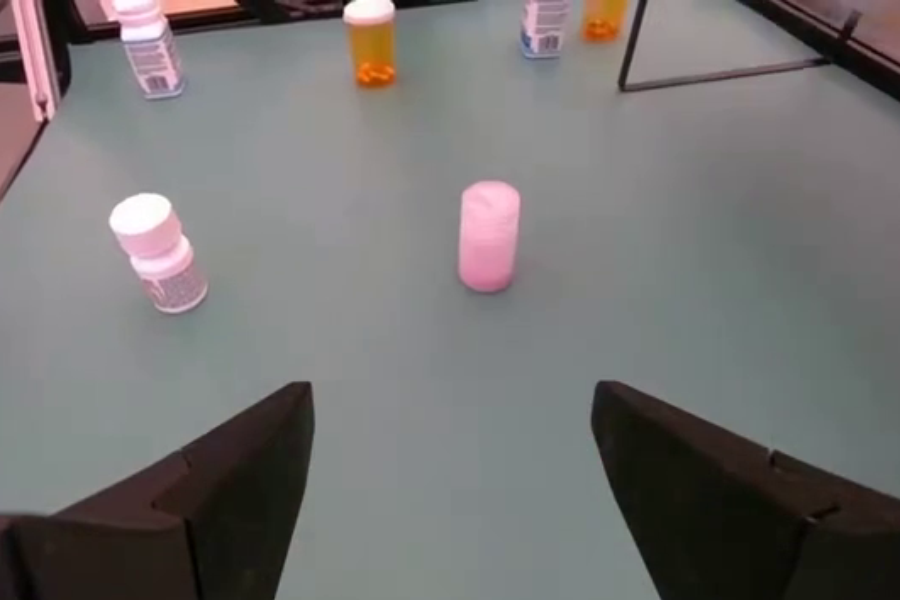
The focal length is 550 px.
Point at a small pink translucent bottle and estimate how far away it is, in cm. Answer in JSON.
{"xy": [492, 197], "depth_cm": 29.8}
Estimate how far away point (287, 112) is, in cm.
49.4
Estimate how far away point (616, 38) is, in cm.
55.5
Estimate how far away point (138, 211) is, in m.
0.300
